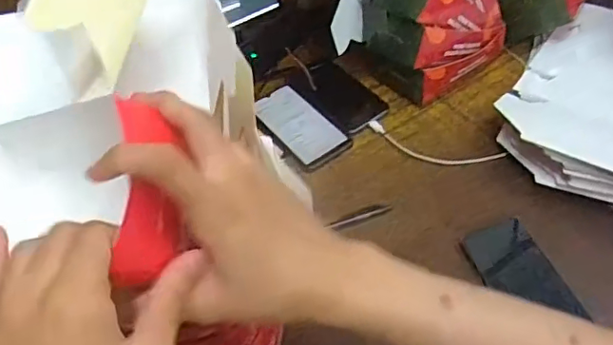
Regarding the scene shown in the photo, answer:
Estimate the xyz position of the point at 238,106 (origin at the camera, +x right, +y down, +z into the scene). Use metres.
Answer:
(-0.050, -0.049, 0.414)

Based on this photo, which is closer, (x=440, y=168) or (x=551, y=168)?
(x=551, y=168)

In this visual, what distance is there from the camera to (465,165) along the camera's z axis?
2.313 feet

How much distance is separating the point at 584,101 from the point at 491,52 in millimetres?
156

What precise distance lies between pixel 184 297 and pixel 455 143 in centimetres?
49.8

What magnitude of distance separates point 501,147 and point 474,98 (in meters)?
0.106

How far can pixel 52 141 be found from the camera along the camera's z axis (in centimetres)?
46.1

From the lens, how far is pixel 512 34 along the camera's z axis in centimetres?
83.0

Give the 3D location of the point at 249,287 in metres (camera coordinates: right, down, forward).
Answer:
(-0.032, 0.066, 0.331)

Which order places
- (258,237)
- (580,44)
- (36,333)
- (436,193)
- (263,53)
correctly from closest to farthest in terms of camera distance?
1. (36,333)
2. (258,237)
3. (436,193)
4. (580,44)
5. (263,53)

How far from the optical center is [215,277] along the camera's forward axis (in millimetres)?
331

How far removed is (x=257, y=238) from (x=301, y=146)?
445 millimetres

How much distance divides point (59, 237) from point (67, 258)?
0.066 ft

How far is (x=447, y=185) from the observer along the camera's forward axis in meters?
0.697

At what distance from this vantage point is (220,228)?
32.4 cm

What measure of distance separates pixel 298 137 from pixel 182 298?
472 millimetres

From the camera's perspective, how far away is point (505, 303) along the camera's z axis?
340mm

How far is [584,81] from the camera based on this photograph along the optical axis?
0.788 meters

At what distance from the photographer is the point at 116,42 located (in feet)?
1.134

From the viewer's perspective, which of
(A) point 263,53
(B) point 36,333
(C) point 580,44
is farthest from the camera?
(A) point 263,53

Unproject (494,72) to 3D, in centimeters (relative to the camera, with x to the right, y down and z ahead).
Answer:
(28.8, -15.3, 81.8)

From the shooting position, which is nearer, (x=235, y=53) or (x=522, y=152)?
(x=235, y=53)

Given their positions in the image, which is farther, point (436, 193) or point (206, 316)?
point (436, 193)
